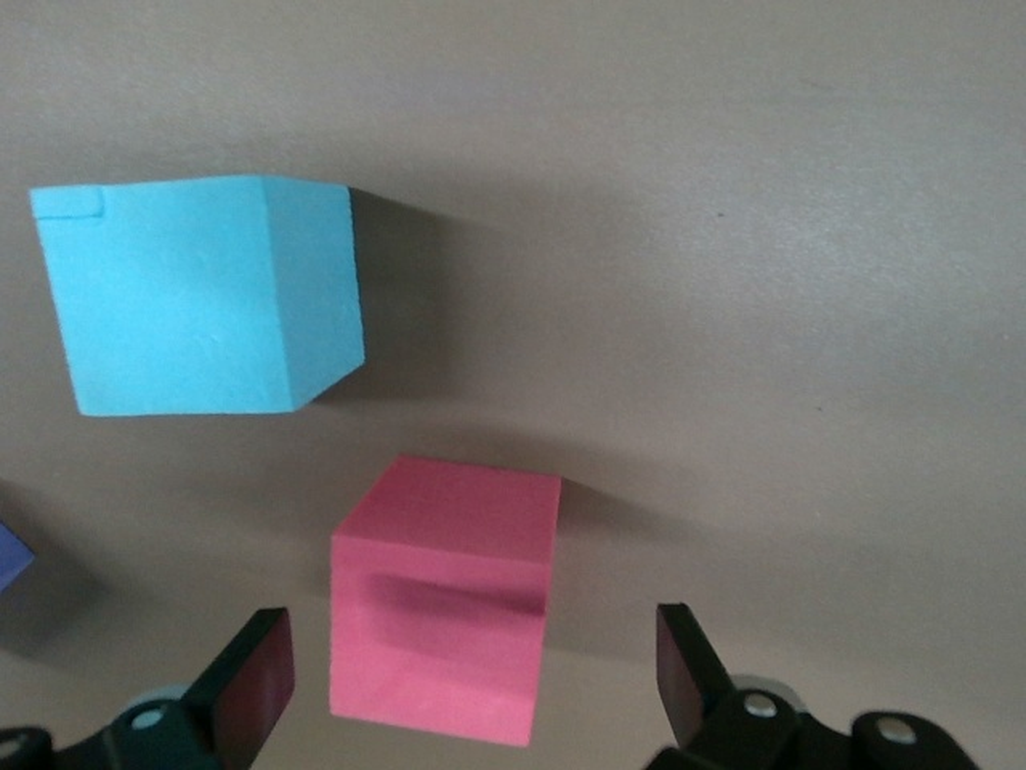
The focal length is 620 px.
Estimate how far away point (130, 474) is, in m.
0.235
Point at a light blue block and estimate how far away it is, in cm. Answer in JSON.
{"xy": [201, 297], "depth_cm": 15.4}
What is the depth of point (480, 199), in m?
0.197
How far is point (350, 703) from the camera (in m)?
0.178
